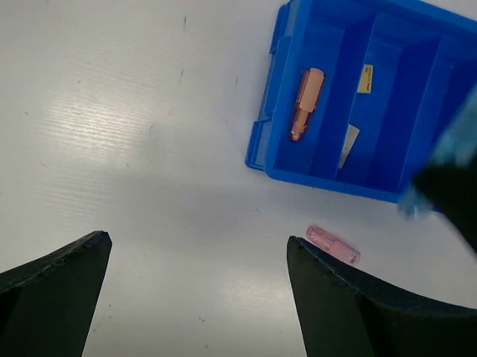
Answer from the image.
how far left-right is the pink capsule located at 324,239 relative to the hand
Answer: 15 cm to the right.
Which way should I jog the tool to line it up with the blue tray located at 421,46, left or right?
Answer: Right.
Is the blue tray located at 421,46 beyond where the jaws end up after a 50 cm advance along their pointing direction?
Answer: No.
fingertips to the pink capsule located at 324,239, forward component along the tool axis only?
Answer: 16 cm.
